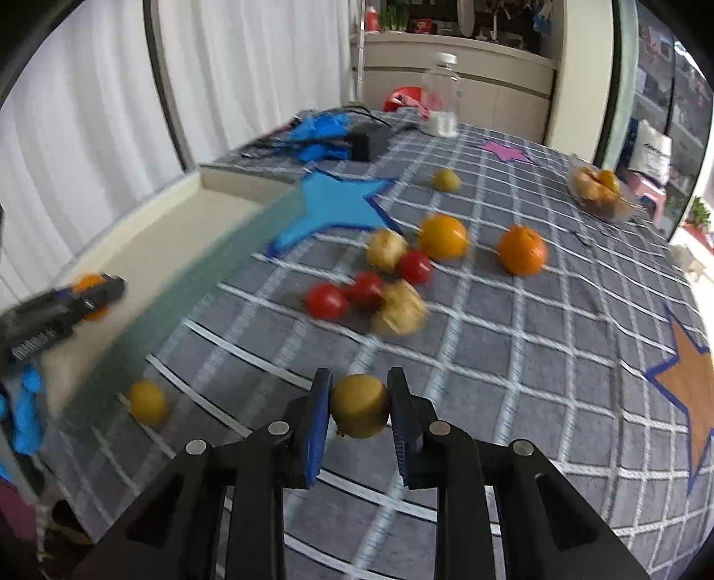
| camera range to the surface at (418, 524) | 3.6 in |
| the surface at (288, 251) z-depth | 8.3 in |
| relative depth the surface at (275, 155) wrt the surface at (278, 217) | 5.2 in |
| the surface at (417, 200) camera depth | 9.9 in |
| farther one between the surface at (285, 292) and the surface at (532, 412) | the surface at (285, 292) |
